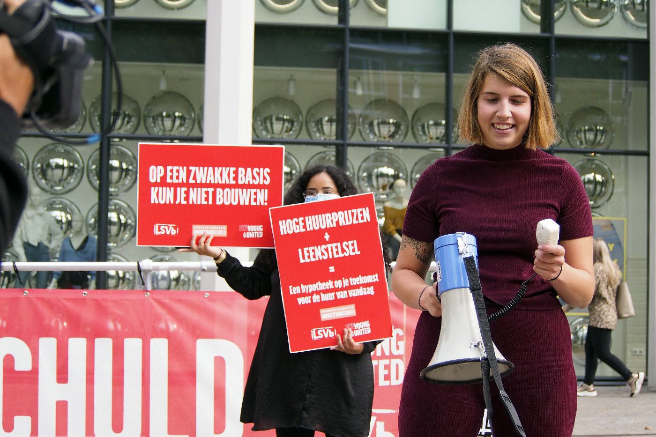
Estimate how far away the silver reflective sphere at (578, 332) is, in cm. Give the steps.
Opposite edges: (580, 316), (580, 345)
Physical size ≈ 37.1 cm
Apparent size = 345 − 316 = 29 px
Focal length ≈ 800 px
Depth = focal length × physical size / apparent size = 800 × 37.1 / 29 = 1023.4 cm
